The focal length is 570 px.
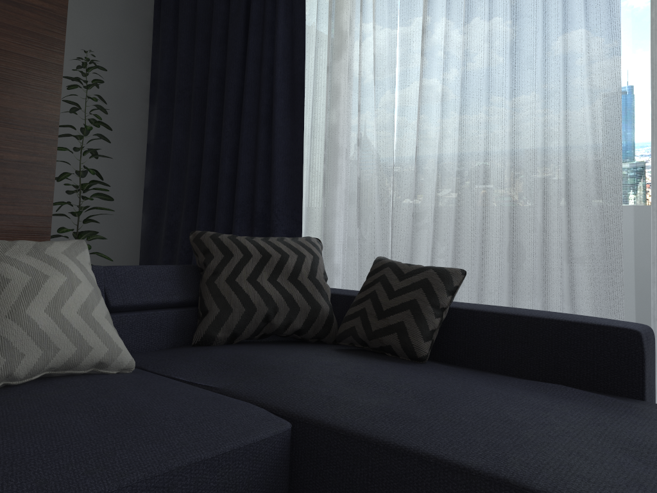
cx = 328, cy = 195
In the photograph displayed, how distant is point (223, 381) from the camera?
164cm

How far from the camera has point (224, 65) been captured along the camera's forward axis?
3.92 metres

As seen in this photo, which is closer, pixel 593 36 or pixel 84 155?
pixel 593 36

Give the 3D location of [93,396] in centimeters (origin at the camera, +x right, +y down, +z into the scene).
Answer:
(-57, 49, 139)

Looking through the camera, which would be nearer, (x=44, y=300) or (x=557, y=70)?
(x=44, y=300)

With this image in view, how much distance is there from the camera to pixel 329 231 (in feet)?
10.7

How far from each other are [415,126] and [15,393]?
2.22 metres

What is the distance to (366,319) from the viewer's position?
2058 millimetres

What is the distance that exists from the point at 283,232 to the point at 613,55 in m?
1.97

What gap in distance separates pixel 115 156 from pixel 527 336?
329 cm

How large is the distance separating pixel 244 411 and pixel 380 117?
2.04 meters

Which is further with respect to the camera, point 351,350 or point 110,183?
point 110,183

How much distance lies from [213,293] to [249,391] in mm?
680

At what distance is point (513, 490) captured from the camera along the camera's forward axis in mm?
1042

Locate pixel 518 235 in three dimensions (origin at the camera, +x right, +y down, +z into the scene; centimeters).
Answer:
(86, 18, 255)

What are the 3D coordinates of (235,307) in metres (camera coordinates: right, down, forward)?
(-0.35, 0.42, 2.12)

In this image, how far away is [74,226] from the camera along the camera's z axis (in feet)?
12.9

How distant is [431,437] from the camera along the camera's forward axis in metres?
1.23

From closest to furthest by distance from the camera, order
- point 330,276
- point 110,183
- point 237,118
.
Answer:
point 330,276, point 237,118, point 110,183

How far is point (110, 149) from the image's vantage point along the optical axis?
4.14 meters

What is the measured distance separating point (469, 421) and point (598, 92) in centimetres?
168

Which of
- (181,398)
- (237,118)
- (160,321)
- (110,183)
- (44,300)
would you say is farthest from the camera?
(110,183)

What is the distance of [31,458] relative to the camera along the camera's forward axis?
3.36ft
